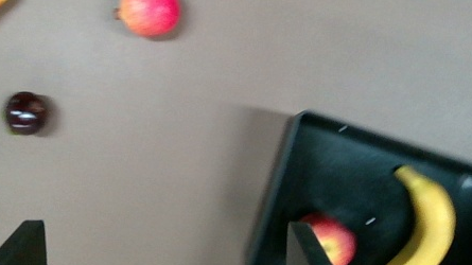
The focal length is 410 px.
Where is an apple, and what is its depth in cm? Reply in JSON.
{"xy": [335, 237], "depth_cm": 50.8}
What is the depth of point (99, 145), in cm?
59.8
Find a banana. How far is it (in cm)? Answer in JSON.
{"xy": [430, 242], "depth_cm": 52.4}
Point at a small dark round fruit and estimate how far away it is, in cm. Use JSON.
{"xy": [24, 109], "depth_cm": 55.4}
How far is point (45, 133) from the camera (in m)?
0.604
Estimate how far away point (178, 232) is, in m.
0.589
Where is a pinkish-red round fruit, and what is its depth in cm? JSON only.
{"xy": [150, 12], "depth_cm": 52.4}
